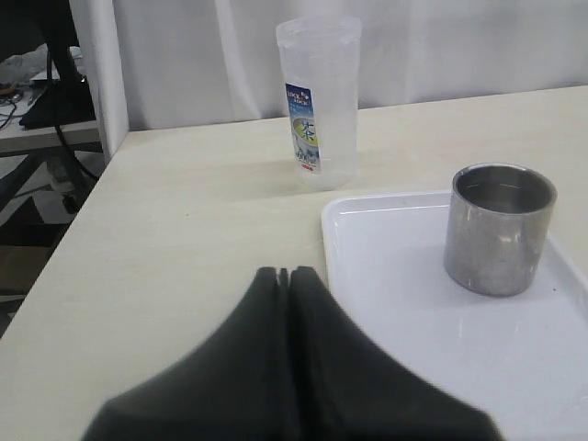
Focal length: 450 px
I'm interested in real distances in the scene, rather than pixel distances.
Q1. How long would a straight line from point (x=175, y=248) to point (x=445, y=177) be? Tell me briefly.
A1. Approximately 298 millimeters.

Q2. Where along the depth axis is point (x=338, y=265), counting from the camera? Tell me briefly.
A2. Roughly 398 millimeters.

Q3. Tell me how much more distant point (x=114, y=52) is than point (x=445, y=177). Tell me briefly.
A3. I'd say 109 millimeters.

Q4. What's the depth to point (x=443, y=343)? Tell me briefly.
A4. It's 322 millimeters away.

